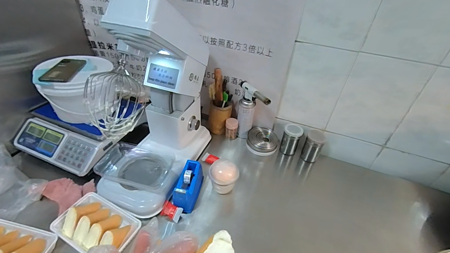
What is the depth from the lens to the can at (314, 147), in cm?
85.0
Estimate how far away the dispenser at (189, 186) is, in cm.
68.9
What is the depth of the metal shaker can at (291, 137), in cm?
87.8
